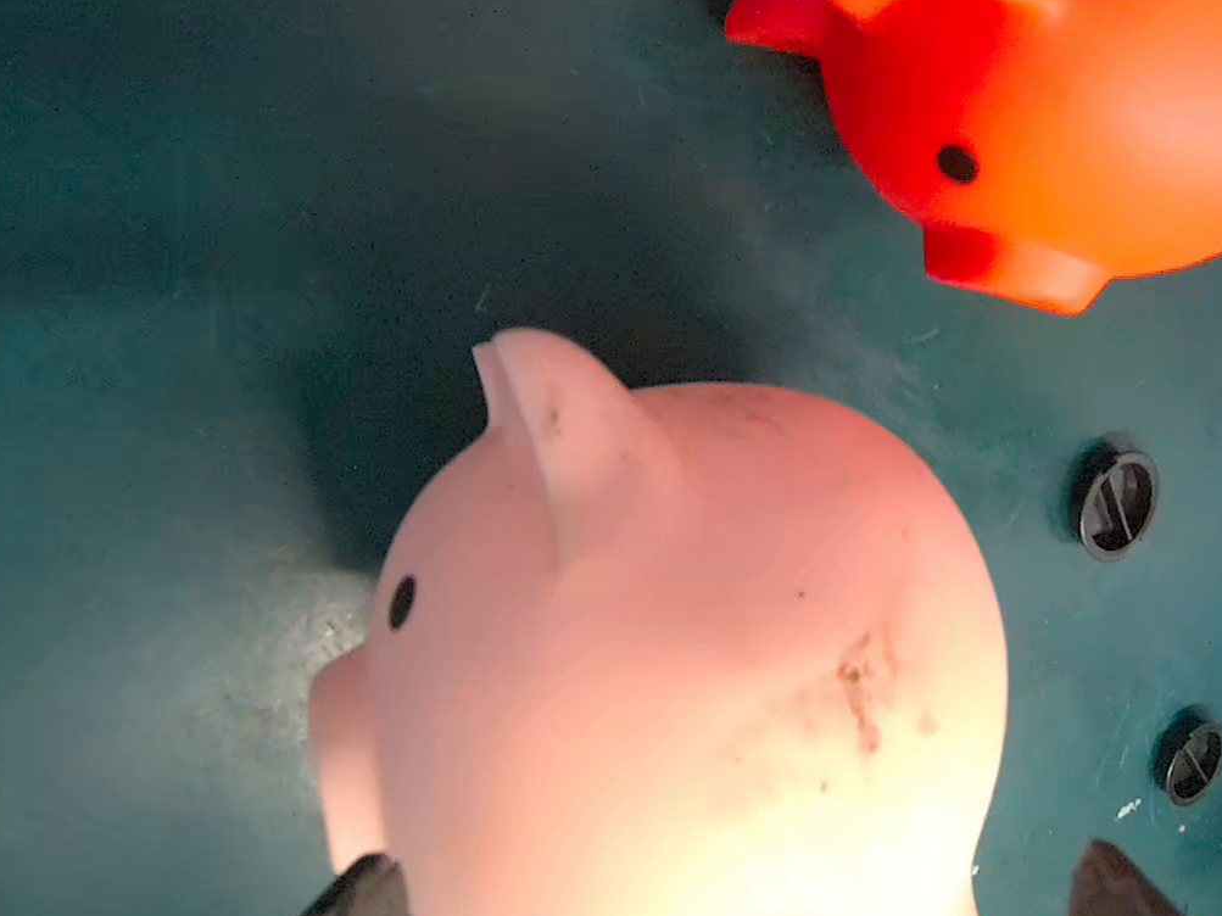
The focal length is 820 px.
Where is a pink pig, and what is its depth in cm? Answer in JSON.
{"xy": [660, 716], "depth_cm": 10.7}
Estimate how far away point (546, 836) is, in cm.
10.5
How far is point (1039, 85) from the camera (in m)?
0.120
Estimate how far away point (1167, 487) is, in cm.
28.5
